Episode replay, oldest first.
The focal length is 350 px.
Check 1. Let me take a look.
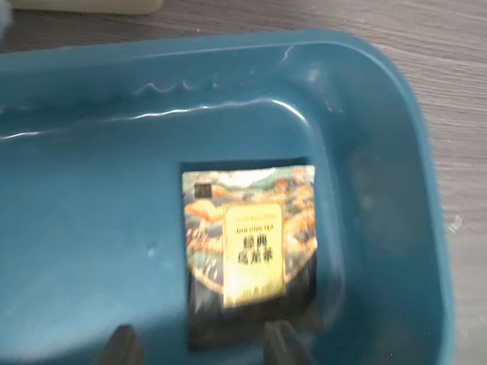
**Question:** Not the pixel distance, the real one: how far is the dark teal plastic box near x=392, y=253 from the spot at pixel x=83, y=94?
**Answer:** 16.8 cm.

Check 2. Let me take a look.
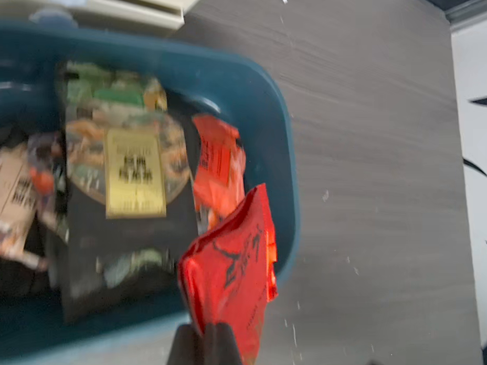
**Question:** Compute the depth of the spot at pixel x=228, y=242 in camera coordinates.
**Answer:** 11.6 cm.

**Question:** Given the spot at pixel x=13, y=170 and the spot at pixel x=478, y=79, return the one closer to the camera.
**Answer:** The spot at pixel x=13, y=170.

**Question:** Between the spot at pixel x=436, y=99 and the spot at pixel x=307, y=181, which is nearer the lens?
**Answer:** The spot at pixel x=307, y=181.

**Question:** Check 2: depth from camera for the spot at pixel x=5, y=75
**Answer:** 19.5 cm.

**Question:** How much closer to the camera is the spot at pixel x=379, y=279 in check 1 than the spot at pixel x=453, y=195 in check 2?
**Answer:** 39.0 cm.

